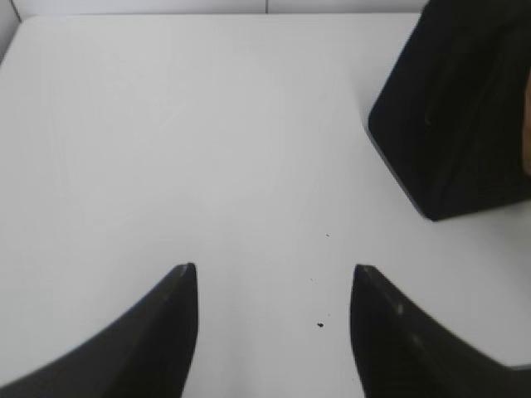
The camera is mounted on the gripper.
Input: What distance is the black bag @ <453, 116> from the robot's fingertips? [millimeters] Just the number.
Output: 311
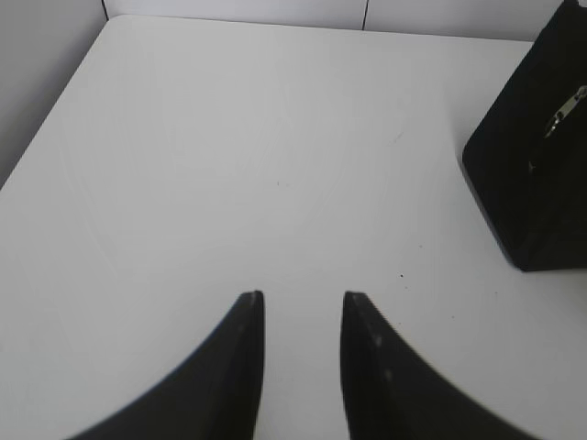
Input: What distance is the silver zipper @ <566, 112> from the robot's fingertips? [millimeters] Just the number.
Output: 319
